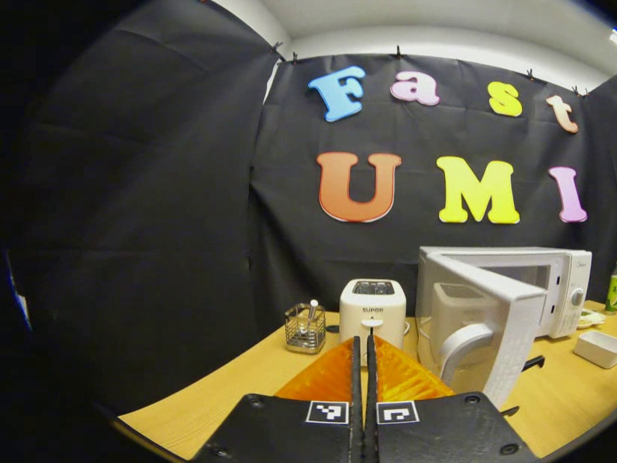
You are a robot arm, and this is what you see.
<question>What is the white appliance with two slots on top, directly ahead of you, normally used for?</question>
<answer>Toasting slices of bread</answer>
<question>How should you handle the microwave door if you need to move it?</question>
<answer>Hold it by its handle and swing it gently on its hinge without forcing it.</answer>
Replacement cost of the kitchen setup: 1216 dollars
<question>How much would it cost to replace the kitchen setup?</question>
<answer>1216 dollars</answer>
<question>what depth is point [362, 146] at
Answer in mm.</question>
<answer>815</answer>
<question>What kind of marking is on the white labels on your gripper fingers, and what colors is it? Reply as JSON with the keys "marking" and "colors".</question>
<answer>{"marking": "square fiducial tag pattern", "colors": ["black", "white"]}</answer>
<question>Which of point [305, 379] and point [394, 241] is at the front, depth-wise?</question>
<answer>point [305, 379]</answer>
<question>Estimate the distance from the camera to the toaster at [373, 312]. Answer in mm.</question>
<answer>347</answer>
